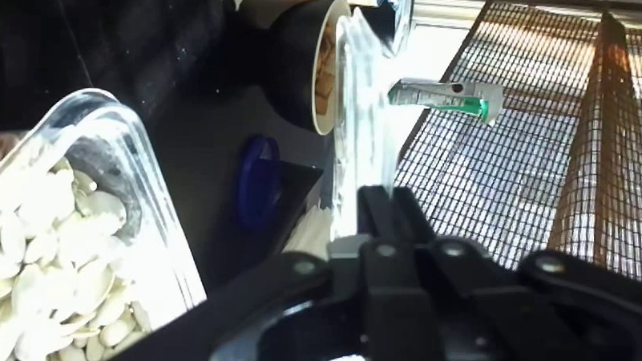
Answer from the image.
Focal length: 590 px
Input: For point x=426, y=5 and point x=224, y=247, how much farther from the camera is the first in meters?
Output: 2.32 m.
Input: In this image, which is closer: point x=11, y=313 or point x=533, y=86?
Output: Point x=11, y=313.
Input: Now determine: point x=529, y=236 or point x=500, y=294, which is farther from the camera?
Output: Point x=529, y=236.
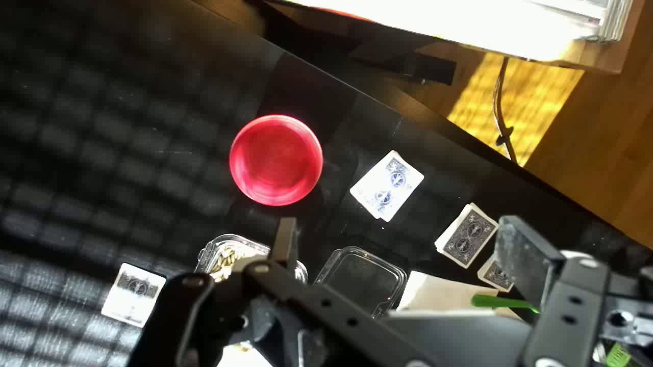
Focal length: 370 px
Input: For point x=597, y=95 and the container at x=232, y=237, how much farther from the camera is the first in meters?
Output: 0.74 m.
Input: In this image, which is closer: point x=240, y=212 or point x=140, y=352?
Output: Point x=140, y=352.
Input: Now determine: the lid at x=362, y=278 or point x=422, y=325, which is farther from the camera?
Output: The lid at x=362, y=278.
